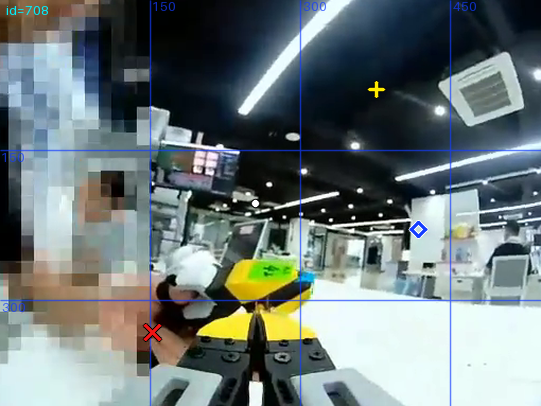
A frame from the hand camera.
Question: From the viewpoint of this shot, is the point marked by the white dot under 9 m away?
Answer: Yes

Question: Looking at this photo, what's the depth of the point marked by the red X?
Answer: 0.16 m or so.

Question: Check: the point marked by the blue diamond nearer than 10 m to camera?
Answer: Yes

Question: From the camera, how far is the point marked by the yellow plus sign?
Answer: 2.39 m or so.

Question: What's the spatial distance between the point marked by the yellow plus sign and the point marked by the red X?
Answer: That's roughly 3.11 m.

